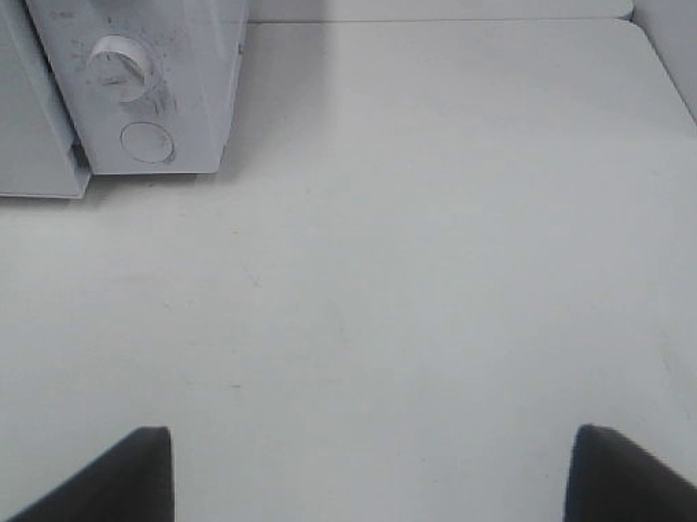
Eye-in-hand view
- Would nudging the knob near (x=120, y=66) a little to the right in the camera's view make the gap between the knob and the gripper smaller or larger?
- smaller
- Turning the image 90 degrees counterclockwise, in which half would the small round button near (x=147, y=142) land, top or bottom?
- bottom
